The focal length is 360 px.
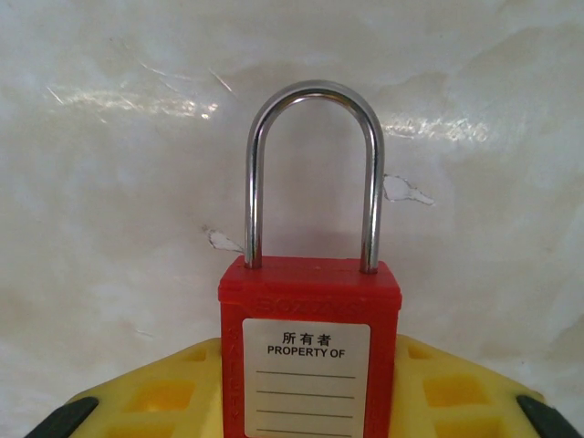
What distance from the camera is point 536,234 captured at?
0.103 metres

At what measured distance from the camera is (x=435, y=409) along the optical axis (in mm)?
60

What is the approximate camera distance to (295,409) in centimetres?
6.0

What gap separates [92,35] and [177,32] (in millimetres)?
21

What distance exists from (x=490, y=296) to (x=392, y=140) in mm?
58

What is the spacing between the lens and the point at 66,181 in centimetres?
10.0

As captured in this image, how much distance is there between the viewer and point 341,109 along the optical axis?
0.093 meters

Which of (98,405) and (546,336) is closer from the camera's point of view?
(98,405)

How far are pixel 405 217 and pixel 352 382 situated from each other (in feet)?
0.158

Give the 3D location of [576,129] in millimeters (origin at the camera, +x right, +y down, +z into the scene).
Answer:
(74, -25, 93)

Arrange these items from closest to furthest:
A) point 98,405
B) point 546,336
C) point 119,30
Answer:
point 98,405 < point 119,30 < point 546,336

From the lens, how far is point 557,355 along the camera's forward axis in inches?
4.58

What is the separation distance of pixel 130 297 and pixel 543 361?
0.444ft

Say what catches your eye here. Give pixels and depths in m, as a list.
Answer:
- held padlock (307, 352): 0.074 m

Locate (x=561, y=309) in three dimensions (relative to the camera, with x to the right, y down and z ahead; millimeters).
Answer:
(84, 27, 111)

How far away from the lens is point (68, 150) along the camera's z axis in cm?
9.7

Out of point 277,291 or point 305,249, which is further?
point 305,249

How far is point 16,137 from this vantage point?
0.096 m
